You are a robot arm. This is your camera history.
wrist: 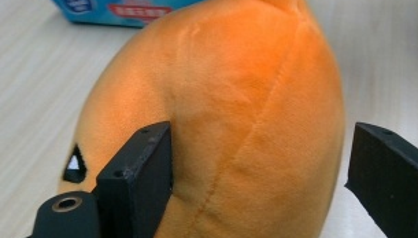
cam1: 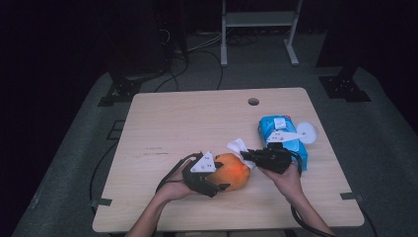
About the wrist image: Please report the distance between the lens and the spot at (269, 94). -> 10.4 cm
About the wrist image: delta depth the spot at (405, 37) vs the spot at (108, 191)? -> 18.0 cm
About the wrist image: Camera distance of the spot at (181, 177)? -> 9.4 cm
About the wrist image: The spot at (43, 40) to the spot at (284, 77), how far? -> 28.5 cm
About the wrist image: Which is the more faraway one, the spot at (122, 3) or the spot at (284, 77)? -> the spot at (122, 3)
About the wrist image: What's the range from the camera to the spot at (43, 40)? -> 30.8 cm
